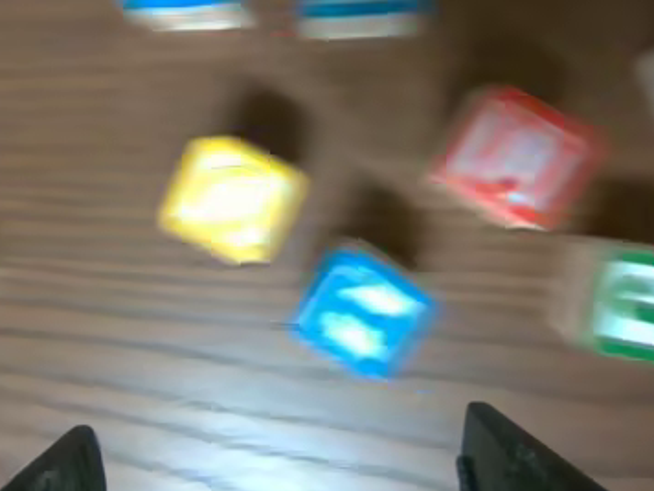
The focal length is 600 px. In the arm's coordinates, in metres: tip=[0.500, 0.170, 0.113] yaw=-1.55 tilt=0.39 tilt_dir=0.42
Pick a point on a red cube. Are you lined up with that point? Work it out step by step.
Red cube: at (513, 160)
Spot straight below the gripper: (309, 343)
Error right in the image ~ 0.056 m
Error up in the image ~ 0.054 m
Image right, in the arm's axes = (cos(yaw), sin(yaw)) = (cos(-1.55), sin(-1.55)) = (0.021, -1.000)
Image up, in the arm's axes = (-sin(yaw), cos(yaw)) = (1.000, 0.021)
Move = error right * image right + error up * image up = 0.056 * (0.021, -1.000) + 0.054 * (1.000, 0.021) = (0.055, -0.055) m
Goal = tip + move = (0.500, 0.170) + (0.055, -0.055) = (0.555, 0.115) m
Length of the move = sqrt(0.055**2 + (-0.055)**2) = 0.078 m
Lined up (within 0.02 m)? 0.078 >= 0.02, so no
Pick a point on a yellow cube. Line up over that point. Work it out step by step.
Yellow cube: at (230, 201)
Spot straight below the gripper: (309, 343)
Error right in the image ~ -0.023 m
Error up in the image ~ 0.042 m
Image right, in the arm's axes = (cos(yaw), sin(yaw)) = (cos(-1.55), sin(-1.55)) = (0.021, -1.000)
Image up, in the arm's axes = (-sin(yaw), cos(yaw)) = (1.000, 0.021)
Move = error right * image right + error up * image up = -0.023 * (0.021, -1.000) + 0.042 * (1.000, 0.021) = (0.042, 0.024) m
Goal = tip + move = (0.500, 0.170) + (0.042, 0.024) = (0.542, 0.194) m
Length of the move = sqrt(0.042**2 + 0.024**2) = 0.048 m
Lined up before the move (within 0.02 m)? 0.048 >= 0.02, so no
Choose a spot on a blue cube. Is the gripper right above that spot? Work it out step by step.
Blue cube: at (362, 309)
Spot straight below the gripper: (309, 343)
Error right in the image ~ 0.016 m
Error up in the image ~ 0.011 m
Image right, in the arm's axes = (cos(yaw), sin(yaw)) = (cos(-1.55), sin(-1.55)) = (0.021, -1.000)
Image up, in the arm's axes = (-sin(yaw), cos(yaw)) = (1.000, 0.021)
Move = error right * image right + error up * image up = 0.016 * (0.021, -1.000) + 0.011 * (1.000, 0.021) = (0.011, -0.016) m
Goal = tip + move = (0.500, 0.170) + (0.011, -0.016) = (0.511, 0.154) m
Length of the move = sqrt(0.011**2 + (-0.016)**2) = 0.019 m
Lined up (within 0.02 m)? 0.019 < 0.02, so yes
